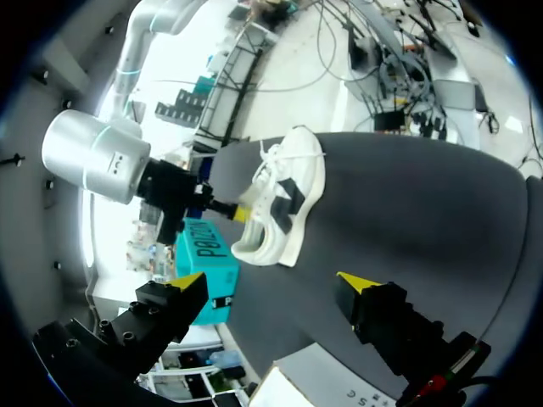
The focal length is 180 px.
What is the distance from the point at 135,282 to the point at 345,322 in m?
4.054

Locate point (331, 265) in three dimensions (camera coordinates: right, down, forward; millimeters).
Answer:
(101, 99, 285)

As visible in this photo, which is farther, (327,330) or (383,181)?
(327,330)

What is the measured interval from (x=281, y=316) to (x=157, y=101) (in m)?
3.303

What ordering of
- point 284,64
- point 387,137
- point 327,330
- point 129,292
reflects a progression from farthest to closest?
point 129,292
point 284,64
point 327,330
point 387,137

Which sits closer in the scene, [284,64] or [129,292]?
[284,64]

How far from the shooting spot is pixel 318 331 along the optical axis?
272 millimetres

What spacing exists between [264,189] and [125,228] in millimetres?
3465

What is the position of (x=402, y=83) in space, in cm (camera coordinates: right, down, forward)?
(75.2, -71.9, 63.2)

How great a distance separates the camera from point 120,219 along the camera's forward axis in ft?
7.811

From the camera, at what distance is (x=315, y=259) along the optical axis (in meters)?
0.316

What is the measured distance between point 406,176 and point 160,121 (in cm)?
328.7

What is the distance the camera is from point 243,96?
9.745ft

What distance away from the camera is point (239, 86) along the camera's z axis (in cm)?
285.1

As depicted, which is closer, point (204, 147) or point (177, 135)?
point (204, 147)

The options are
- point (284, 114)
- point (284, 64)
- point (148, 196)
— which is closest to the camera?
point (148, 196)

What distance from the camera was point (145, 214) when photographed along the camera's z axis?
2.287 meters

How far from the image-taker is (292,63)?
187.5 cm

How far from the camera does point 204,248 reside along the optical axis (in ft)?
1.881

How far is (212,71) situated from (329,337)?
11.269 feet

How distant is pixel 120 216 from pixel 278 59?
3.849m

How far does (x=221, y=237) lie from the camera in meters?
0.703

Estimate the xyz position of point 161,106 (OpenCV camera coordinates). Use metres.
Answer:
(-1.645, -1.514, 1.977)
